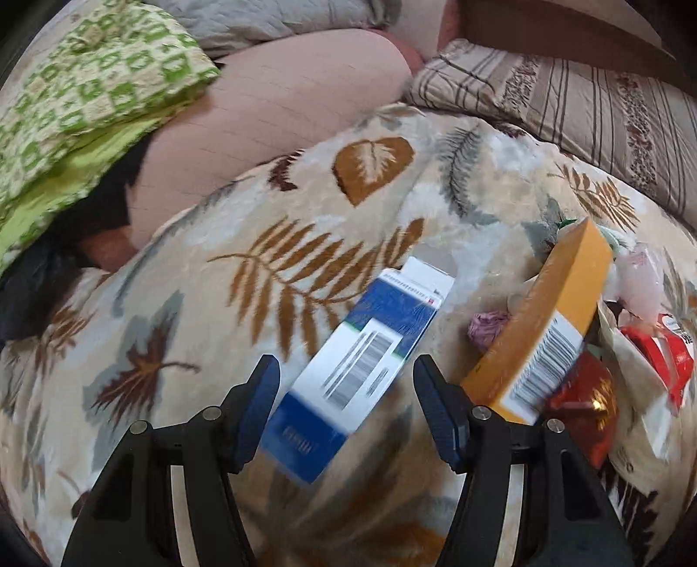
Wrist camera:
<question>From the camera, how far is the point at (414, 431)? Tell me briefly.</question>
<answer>Along the camera's viewing axis, the point at (414, 431) is 12.3 cm out.</answer>
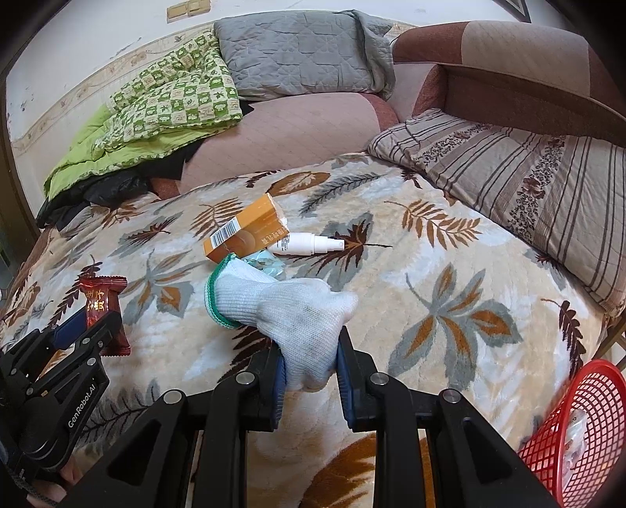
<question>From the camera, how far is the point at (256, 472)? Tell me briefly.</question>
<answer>Along the camera's viewing axis, the point at (256, 472) is 12.4 cm out.</answer>
